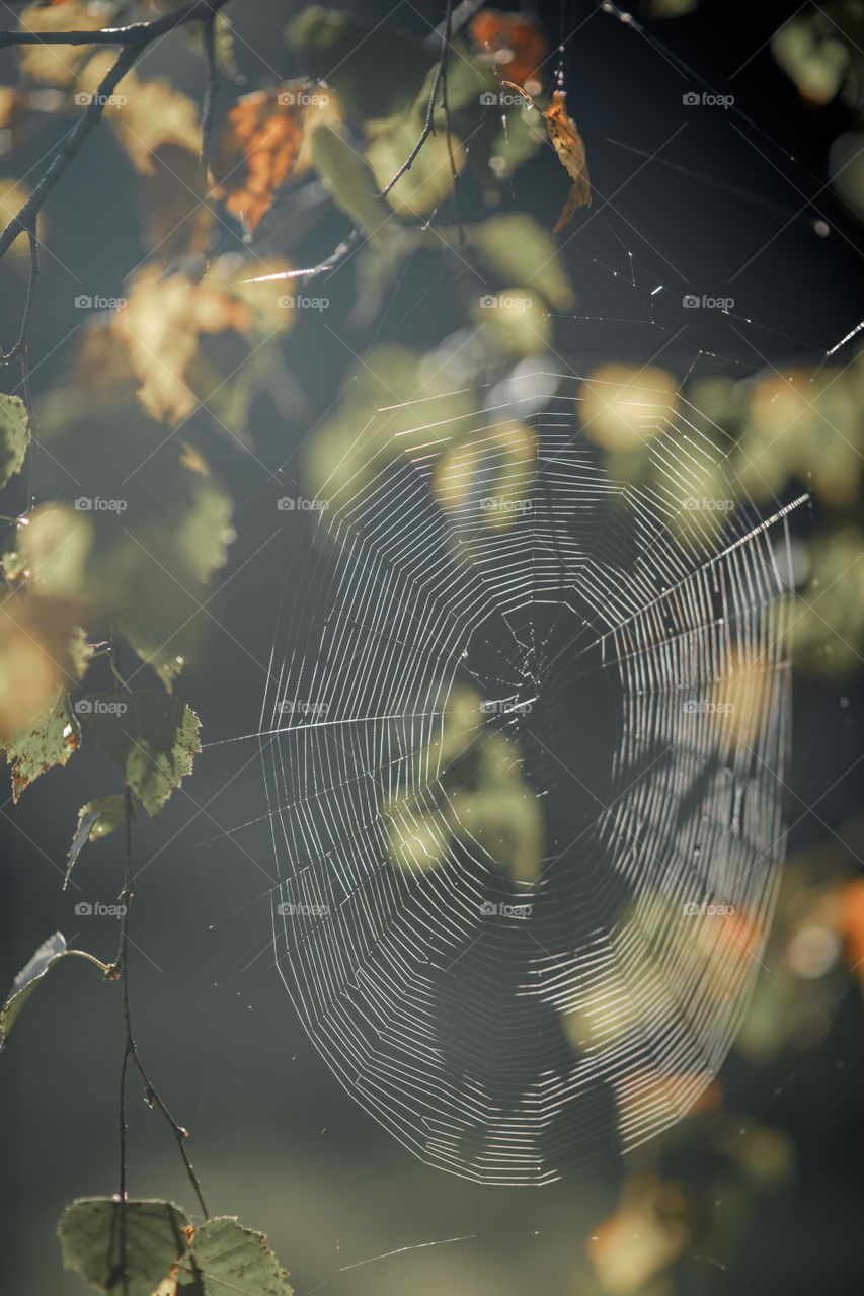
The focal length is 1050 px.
The z-distance from the camera to the thin twig at (x=128, y=1017) is 12.2 inches.
The distance between the lens and the backlit leaf at (x=258, y=151) is 13.7 inches.
The depth of the orange leaf at (x=564, y=151) is 13.0 inches.
Between the spot at pixel (x=232, y=675) and the spot at pixel (x=367, y=170), the one that comes first in depth is the spot at pixel (x=367, y=170).
